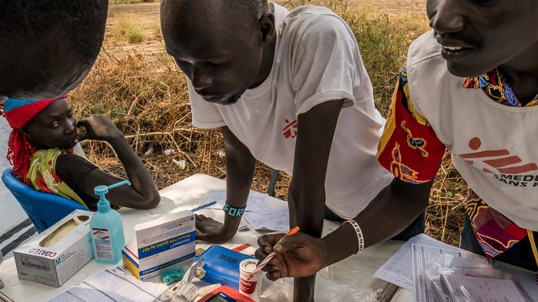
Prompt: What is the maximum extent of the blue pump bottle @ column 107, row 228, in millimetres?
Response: 158 millimetres

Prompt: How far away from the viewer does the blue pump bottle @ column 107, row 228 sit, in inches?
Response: 38.4 inches

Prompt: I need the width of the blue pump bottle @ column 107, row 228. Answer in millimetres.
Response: 66 millimetres

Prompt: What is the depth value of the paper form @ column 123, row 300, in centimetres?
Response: 89.1 centimetres

